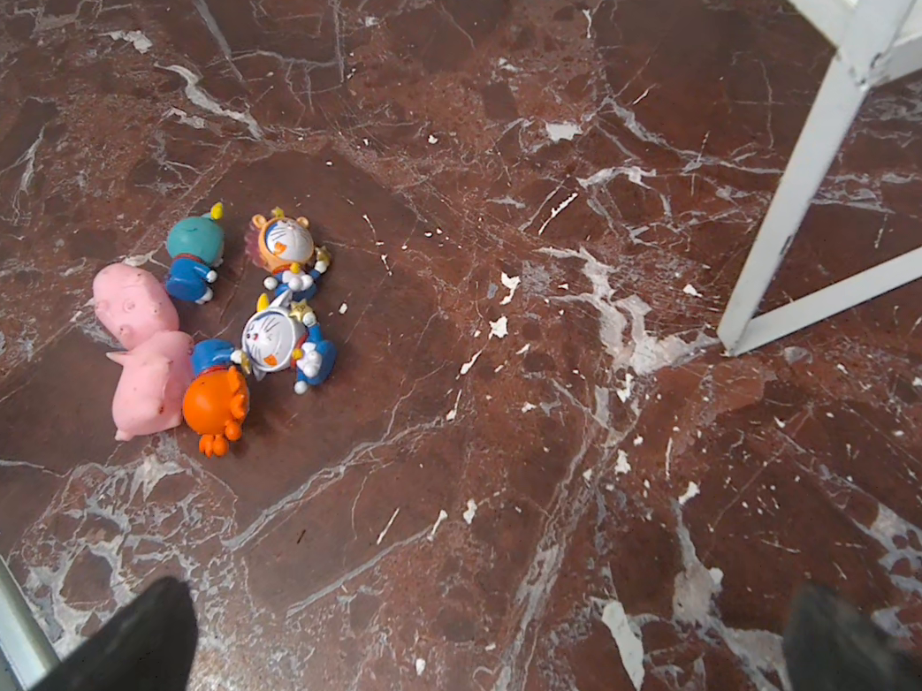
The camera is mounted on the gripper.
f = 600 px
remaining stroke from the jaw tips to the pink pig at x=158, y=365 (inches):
7
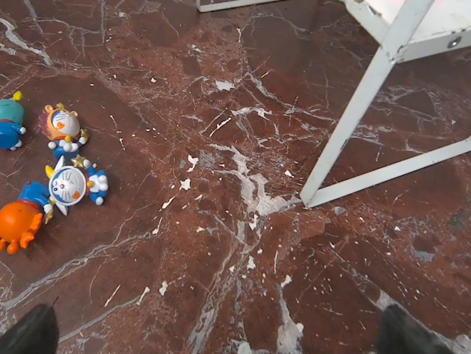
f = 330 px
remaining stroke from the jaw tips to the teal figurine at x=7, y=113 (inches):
8
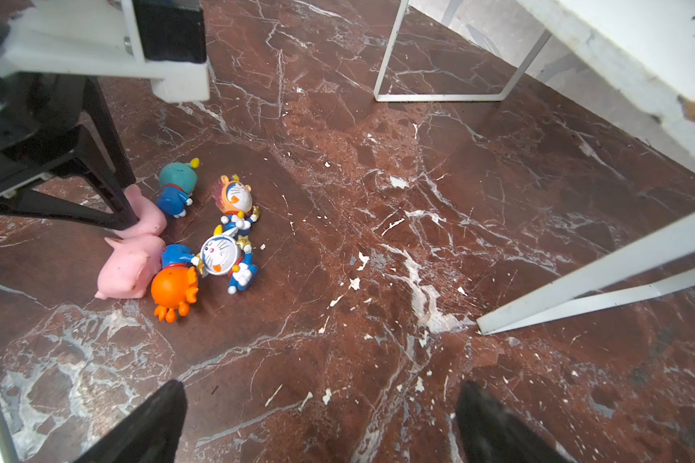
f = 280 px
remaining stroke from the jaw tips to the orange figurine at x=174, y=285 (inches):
4
